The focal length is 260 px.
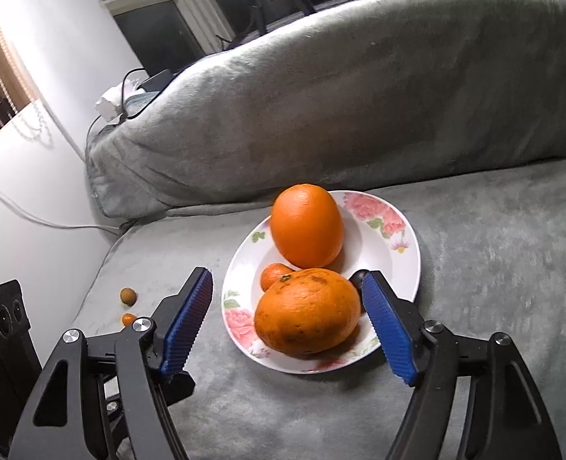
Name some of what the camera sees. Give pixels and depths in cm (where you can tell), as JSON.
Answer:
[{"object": "dark fruit", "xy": [356, 277]}, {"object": "flowered white plate", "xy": [405, 272], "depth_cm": 17.8}, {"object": "big rough orange", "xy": [307, 311], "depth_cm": 14.8}, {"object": "small mandarin", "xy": [274, 276]}]

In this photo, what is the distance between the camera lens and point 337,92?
0.685 feet

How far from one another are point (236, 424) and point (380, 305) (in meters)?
0.172

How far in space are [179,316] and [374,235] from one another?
7.32 inches

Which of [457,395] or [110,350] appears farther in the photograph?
[457,395]

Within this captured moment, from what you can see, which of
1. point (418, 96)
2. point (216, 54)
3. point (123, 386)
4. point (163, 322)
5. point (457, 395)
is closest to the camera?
point (123, 386)

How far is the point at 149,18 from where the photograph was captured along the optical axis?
0.608 metres

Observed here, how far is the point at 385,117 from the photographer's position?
0.216 metres

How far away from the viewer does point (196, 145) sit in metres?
0.298

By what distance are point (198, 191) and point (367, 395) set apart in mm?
352

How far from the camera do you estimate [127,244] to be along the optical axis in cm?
47.7

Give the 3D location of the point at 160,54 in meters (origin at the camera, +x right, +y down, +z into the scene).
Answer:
(-0.452, -0.627, 0.716)

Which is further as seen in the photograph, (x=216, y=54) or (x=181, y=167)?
(x=181, y=167)

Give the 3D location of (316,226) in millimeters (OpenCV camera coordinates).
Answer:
(27, -3, 208)

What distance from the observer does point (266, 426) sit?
163mm

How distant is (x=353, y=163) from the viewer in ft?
0.873

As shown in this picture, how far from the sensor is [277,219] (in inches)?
8.76

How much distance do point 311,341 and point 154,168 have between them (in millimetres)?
343
